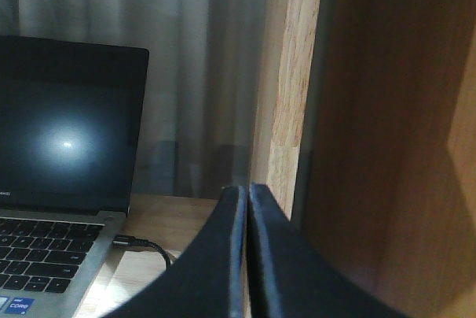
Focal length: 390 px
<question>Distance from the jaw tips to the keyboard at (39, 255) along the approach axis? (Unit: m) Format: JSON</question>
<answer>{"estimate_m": 0.216}</answer>
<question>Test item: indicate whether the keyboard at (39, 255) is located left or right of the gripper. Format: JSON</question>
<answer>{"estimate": "left"}</answer>
